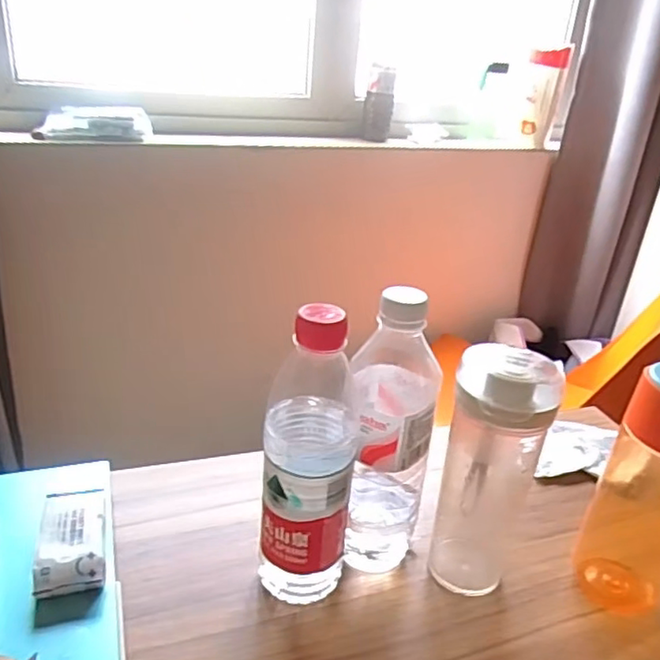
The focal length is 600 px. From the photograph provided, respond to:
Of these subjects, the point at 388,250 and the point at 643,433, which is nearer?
the point at 643,433

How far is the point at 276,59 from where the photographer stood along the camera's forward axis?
1.347m

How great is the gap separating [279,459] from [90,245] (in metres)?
1.042

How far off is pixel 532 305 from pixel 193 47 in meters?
1.105

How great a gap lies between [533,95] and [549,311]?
585mm

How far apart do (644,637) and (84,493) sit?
0.430 metres

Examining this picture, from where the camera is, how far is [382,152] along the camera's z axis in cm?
149.0

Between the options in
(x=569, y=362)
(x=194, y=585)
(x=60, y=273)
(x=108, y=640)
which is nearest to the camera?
(x=108, y=640)

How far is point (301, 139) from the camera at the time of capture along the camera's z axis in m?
1.410

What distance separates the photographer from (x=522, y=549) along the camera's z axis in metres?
0.506

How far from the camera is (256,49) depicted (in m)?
1.333

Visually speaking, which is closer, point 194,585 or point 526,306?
point 194,585

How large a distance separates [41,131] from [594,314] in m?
1.375

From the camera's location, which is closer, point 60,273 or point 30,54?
point 30,54

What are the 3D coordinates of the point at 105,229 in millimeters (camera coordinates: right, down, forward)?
(-480, -215, 1283)

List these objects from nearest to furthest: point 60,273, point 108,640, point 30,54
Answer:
point 108,640 < point 30,54 < point 60,273

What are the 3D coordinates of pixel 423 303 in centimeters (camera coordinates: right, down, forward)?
(6.2, -1.7, 39.7)

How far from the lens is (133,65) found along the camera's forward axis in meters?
1.258

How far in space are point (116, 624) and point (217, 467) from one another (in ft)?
0.676

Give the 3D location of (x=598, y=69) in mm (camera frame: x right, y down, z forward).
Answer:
(647, -630, 1450)

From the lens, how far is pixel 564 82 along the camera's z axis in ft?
4.804

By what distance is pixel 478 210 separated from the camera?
1.614 meters

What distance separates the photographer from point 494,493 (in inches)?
19.71
